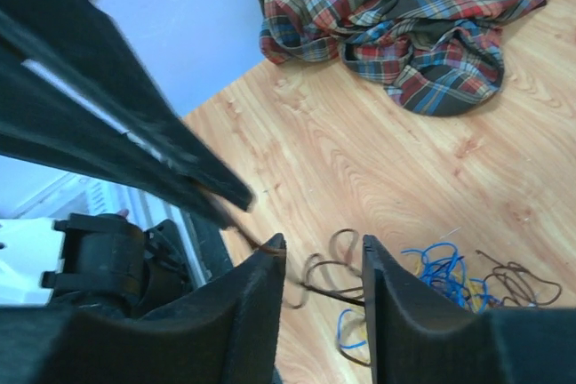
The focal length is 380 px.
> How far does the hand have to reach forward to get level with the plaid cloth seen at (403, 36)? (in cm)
Around 33.8 cm forward.
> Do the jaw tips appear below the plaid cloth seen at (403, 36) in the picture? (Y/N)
Y.
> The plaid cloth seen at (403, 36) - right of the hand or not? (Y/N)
Y
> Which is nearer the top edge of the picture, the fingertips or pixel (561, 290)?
The fingertips are nearer the top of the picture than pixel (561, 290).
